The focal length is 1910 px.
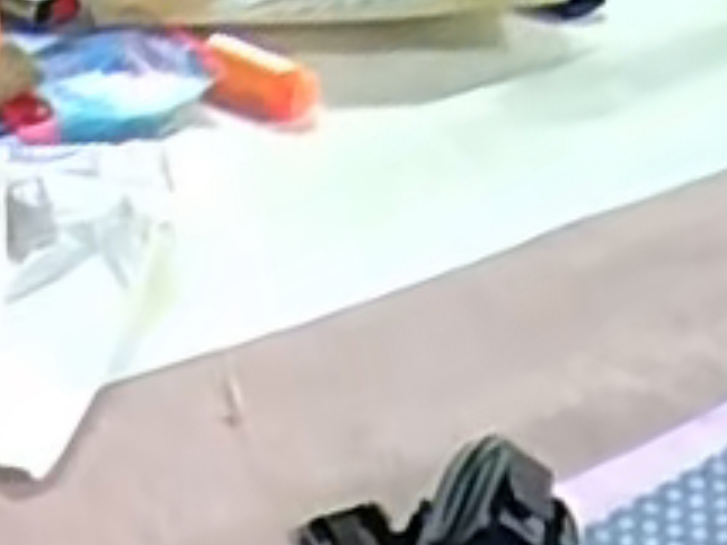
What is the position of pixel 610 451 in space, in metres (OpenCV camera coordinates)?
(0.052, 0.038, 0.408)

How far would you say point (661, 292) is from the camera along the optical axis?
45.8 cm

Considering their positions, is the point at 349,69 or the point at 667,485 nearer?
the point at 667,485

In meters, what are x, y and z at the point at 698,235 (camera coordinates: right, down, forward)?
(0.083, -0.009, 0.481)

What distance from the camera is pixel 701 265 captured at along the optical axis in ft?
1.535

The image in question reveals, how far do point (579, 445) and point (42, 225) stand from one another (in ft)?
0.426

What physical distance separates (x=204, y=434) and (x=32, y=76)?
0.529 ft

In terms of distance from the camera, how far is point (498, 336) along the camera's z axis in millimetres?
434

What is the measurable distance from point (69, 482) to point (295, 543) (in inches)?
1.81

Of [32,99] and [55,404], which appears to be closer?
[55,404]

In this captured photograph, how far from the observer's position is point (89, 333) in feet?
1.338

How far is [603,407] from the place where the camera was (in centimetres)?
41.8

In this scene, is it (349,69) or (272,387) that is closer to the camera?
(272,387)

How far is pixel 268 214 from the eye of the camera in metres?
0.473

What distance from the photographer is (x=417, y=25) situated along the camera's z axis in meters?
0.565

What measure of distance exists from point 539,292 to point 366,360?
52mm

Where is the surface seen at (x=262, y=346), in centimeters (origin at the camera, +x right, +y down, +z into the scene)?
(-2.3, 1.7, 42.5)

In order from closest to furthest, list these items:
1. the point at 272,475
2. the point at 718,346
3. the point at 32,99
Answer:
the point at 272,475, the point at 718,346, the point at 32,99

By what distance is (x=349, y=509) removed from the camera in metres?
0.374

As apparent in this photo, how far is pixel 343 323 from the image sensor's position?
43.7 centimetres

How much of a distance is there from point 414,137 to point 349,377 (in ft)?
0.356

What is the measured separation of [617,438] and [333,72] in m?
0.174

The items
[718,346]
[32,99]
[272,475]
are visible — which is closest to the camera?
[272,475]
